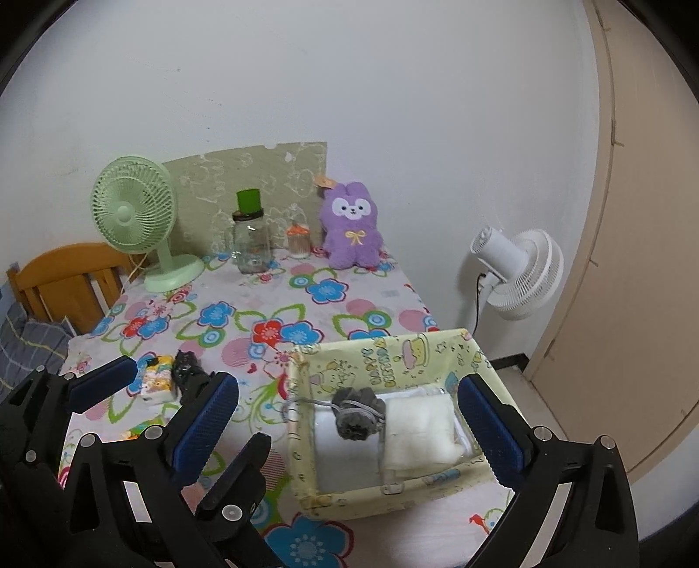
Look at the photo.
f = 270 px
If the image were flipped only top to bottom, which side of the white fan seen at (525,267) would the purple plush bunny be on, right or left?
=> Left.
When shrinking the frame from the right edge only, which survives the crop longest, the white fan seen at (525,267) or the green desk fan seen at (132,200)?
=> The green desk fan.
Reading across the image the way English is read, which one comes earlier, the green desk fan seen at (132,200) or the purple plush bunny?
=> The green desk fan.
